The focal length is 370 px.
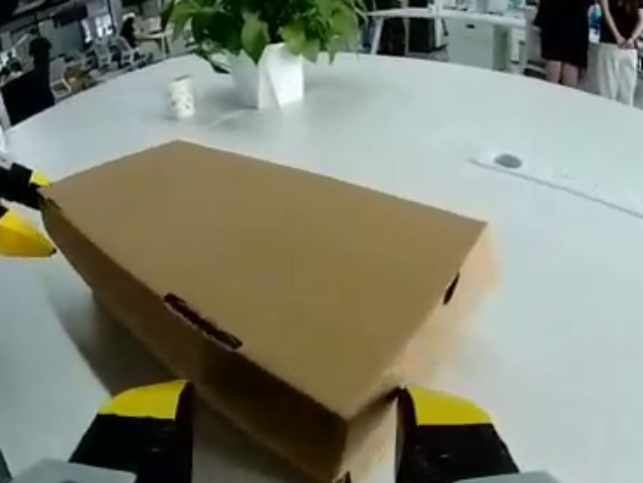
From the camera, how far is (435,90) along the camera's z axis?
2.363 ft

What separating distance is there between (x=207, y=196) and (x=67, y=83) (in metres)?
5.368

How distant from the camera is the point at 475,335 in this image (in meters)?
0.246

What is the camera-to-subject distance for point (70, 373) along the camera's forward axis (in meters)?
0.231

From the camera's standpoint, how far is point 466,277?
142mm

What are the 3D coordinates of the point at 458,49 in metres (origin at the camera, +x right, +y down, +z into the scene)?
(1.207, -1.609, 2.714)

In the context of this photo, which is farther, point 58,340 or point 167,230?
point 58,340

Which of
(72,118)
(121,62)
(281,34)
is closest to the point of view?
(281,34)

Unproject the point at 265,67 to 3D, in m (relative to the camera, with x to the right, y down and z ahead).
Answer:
(-0.099, -0.316, 0.614)

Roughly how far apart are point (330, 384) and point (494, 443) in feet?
0.157

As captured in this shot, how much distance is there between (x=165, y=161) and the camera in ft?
0.747

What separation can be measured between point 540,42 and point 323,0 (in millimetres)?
2476

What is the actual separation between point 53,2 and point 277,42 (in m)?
6.761

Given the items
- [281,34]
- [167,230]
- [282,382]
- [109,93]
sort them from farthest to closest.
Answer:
1. [109,93]
2. [281,34]
3. [167,230]
4. [282,382]

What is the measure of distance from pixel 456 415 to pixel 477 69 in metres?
1.036

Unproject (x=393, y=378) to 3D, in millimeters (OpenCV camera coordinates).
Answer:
(22, 42, 105)

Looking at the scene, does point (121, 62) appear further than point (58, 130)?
Yes

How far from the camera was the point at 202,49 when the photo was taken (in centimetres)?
63.3

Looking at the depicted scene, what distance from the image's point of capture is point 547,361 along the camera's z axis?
0.714ft

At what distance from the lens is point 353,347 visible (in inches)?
4.27

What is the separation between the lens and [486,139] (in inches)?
19.96

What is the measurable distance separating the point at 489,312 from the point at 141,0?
7.296 m

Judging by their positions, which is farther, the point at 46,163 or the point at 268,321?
the point at 46,163
